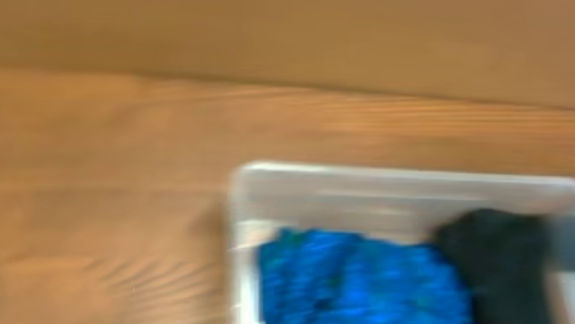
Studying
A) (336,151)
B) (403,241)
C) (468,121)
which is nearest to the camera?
(403,241)

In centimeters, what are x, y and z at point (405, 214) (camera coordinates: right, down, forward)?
(13.0, 5.9, 56.0)

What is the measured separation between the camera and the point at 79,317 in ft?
1.60

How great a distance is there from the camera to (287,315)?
0.51m

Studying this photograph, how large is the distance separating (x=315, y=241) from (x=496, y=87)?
1.215 feet

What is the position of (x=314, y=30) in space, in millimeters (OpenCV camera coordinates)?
(30, -155, 589)

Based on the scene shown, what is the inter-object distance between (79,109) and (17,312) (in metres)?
0.26

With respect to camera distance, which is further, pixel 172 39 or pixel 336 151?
pixel 336 151

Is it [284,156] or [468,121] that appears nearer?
[284,156]

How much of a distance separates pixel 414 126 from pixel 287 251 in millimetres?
282

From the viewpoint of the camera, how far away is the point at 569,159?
2.443 ft

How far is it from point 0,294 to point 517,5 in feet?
2.14

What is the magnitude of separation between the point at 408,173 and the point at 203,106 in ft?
0.93

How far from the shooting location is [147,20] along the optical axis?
0.55 m

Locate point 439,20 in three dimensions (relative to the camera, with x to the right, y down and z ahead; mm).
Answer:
(174, -164, 593)

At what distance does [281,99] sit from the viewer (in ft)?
2.21

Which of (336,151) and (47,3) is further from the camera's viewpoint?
(336,151)

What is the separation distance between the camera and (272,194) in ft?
1.65

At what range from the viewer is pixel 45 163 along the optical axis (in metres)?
0.55

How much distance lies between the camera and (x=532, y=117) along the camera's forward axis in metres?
0.76

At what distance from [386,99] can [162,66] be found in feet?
1.04

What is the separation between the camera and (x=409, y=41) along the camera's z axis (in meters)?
0.62

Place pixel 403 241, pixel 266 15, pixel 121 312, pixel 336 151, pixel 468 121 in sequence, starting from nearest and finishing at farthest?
pixel 121 312, pixel 266 15, pixel 403 241, pixel 336 151, pixel 468 121
